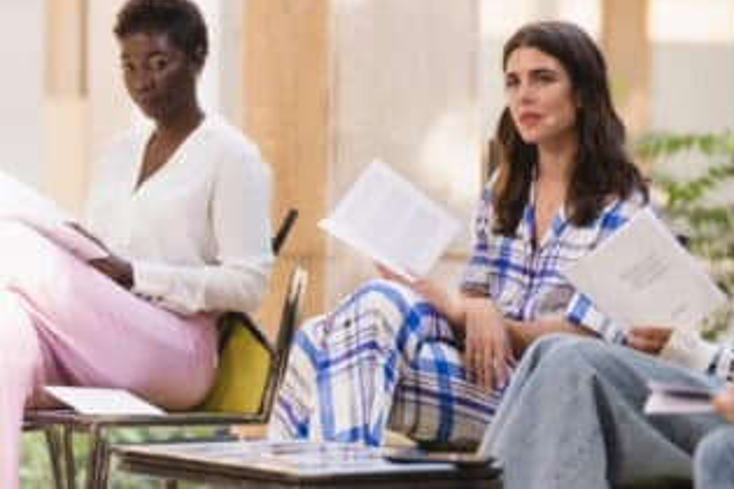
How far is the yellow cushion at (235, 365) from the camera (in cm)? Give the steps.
Opposite edges: (248, 315), (221, 414)
Real span ~ 24.3 cm
Span in pixels = sqrt((248 - 221)**2 + (414 - 315)**2) = 103 px
Focal length ~ 3600 px
Distance = focal length * real span / span in pixels = 3600 * 24.3 / 103 = 849.3 cm
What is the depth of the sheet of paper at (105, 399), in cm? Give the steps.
Opposite edges: (43, 387), (165, 414)
Real span ~ 27.3 cm
Span in pixels = sqrt((165 - 43)**2 + (414 - 387)**2) = 125 px
Distance = focal length * real span / span in pixels = 3600 * 27.3 / 125 = 786.2 cm
